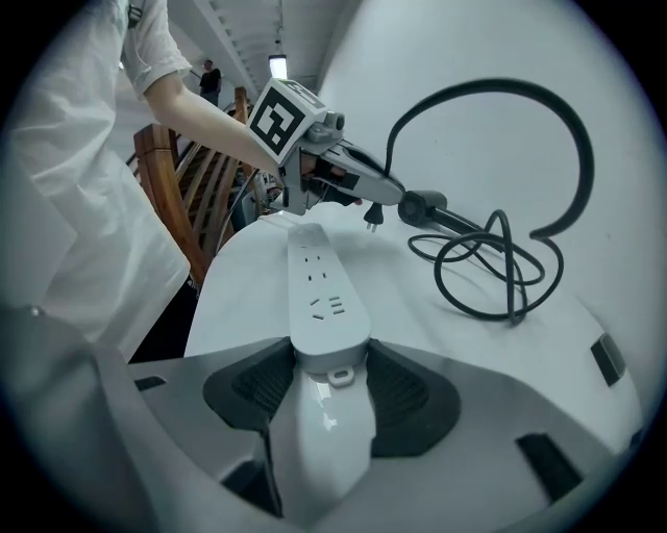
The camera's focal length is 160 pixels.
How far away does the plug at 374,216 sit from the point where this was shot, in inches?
Roughly 8.5 inches
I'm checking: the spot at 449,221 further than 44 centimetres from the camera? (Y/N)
N
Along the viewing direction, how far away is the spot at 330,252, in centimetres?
Roughly 13.9 centimetres
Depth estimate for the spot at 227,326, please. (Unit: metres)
Roughly 0.126 metres
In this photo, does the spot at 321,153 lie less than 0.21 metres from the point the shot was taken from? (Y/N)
Y
